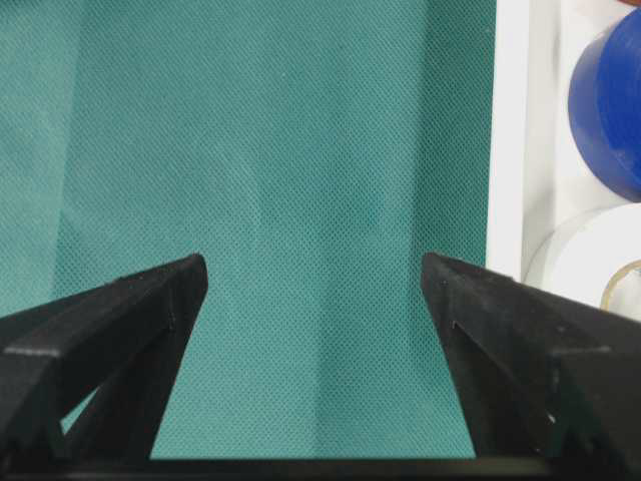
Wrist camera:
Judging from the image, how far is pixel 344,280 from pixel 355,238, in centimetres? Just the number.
1.5

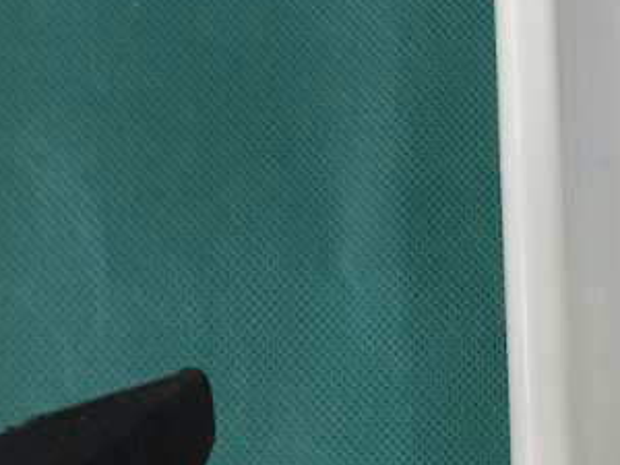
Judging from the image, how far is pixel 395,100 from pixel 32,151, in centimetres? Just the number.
6.9

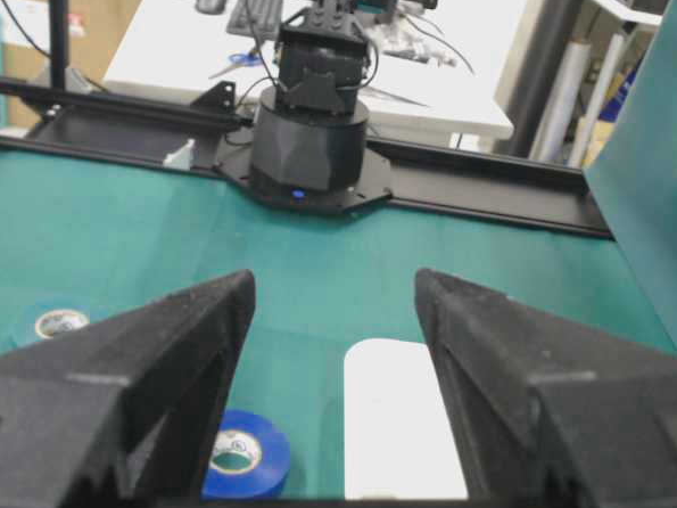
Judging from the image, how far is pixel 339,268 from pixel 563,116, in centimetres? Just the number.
248.0

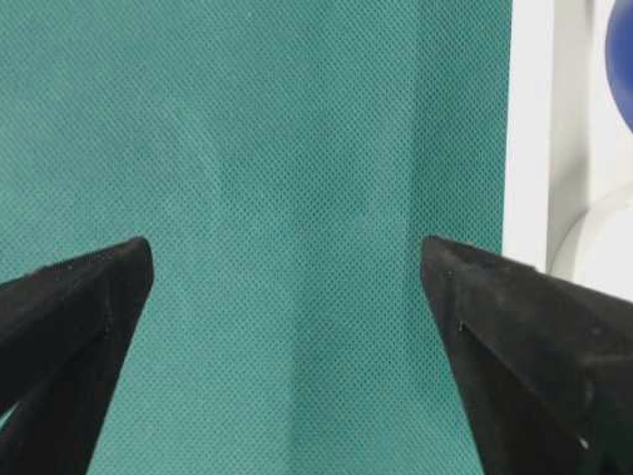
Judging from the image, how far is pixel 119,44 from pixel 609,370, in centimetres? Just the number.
17.6

